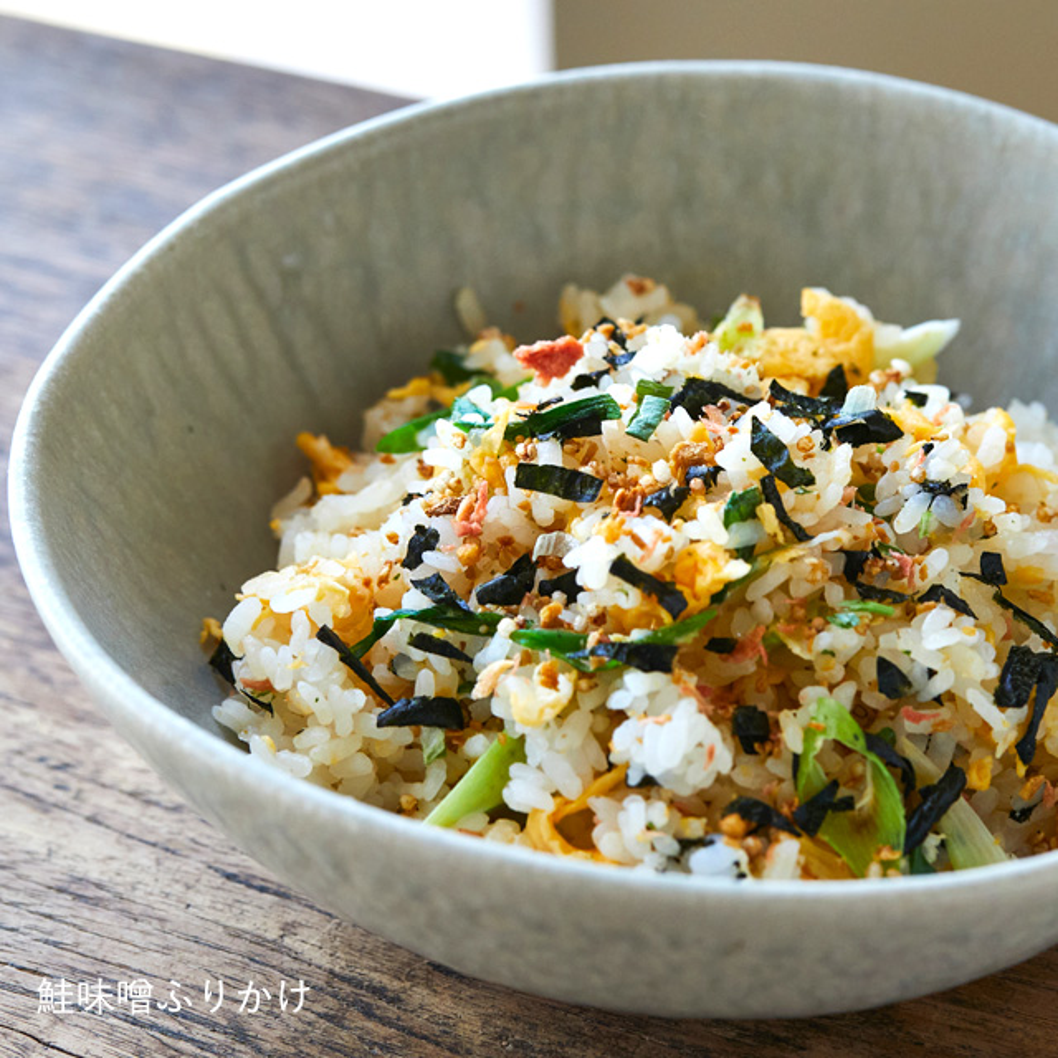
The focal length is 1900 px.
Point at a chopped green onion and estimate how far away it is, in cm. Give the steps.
Pixel: (883, 789)
Edge pixels: (817, 701), (875, 858)
Apparent size = sqrt((875 - 817)**2 + (858 - 701)**2) = 167 px
True size ~ 2.7 cm
Distance from the camera = focal length * true size / apparent size = 1900 * 2.7 / 167 = 30.7 cm
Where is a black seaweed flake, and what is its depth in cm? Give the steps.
Pixel: (424, 713)
Edge pixels: (376, 718), (463, 714)
Apparent size = sqrt((463 - 376)**2 + (718 - 714)**2) = 87 px
True size ~ 1.5 cm
Distance from the camera = focal length * true size / apparent size = 1900 * 1.5 / 87 = 32.8 cm
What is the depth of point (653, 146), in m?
0.438
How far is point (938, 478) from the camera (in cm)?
33.9
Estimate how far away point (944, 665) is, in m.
0.319
